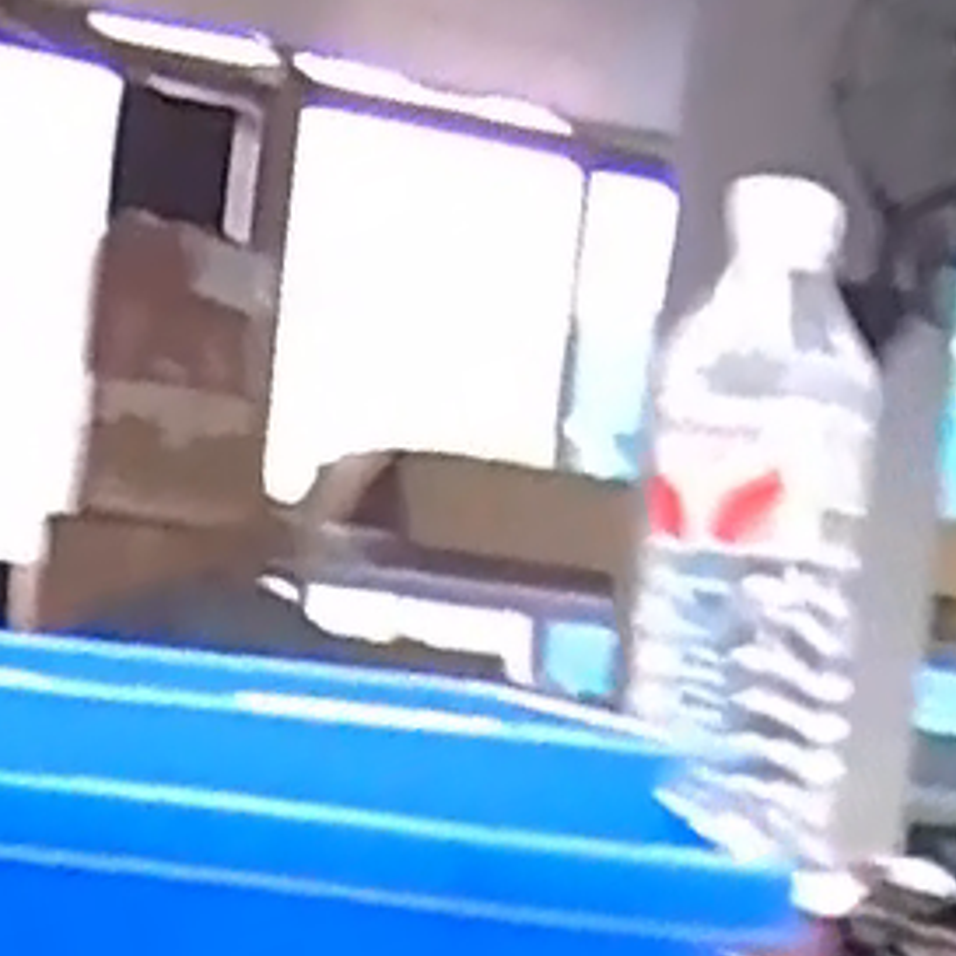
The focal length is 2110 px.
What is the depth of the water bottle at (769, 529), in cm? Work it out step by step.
Opposite edges: (791, 175), (729, 848)
True size ≈ 22.5 cm
Size in pixels = √((791 − 729)² + (848 − 175)²) = 676 px
Depth = focal length × true size / size in pixels = 2110 × 22.5 / 676 = 70.2 cm
